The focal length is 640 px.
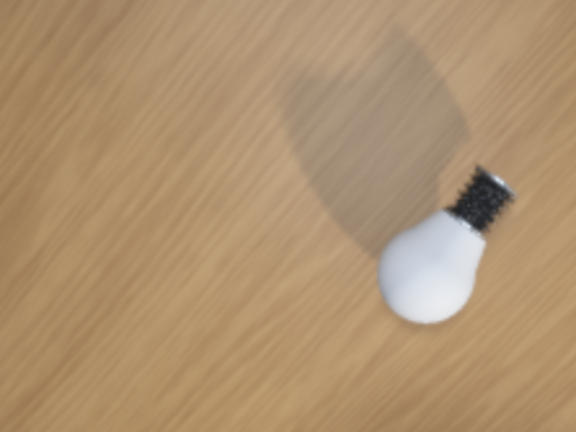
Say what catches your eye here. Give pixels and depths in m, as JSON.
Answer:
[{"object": "bulb", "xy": [442, 252], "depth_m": 0.181}]

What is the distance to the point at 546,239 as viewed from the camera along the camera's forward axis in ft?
0.666

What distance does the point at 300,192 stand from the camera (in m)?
0.211

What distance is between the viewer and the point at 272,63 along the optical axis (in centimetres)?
20.7

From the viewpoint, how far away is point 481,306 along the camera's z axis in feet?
0.683

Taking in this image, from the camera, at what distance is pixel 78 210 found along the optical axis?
221mm
